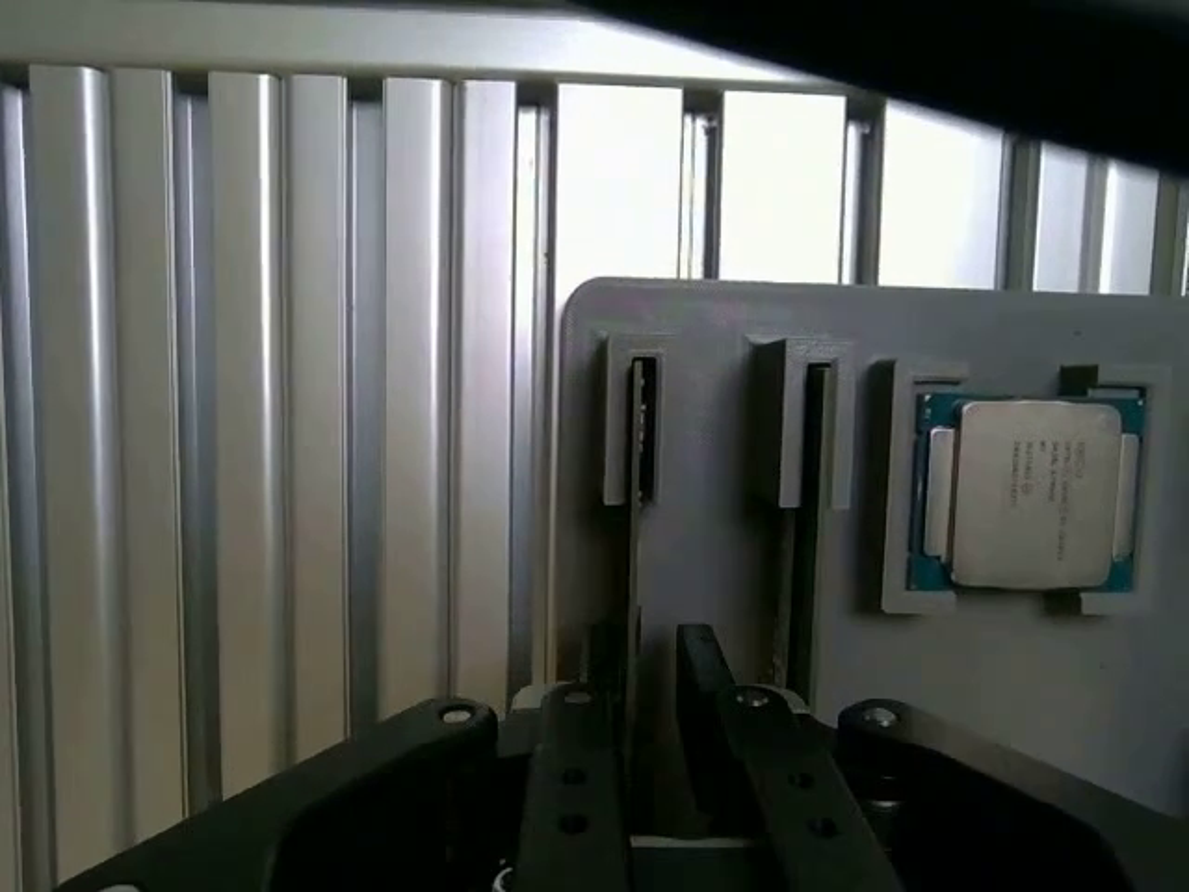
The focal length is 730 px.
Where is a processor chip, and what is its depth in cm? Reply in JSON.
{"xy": [1037, 459], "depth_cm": 16.1}
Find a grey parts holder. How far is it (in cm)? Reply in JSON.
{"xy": [740, 543], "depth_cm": 17.4}
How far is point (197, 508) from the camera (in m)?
0.179
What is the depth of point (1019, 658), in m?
0.180
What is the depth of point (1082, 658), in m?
0.180
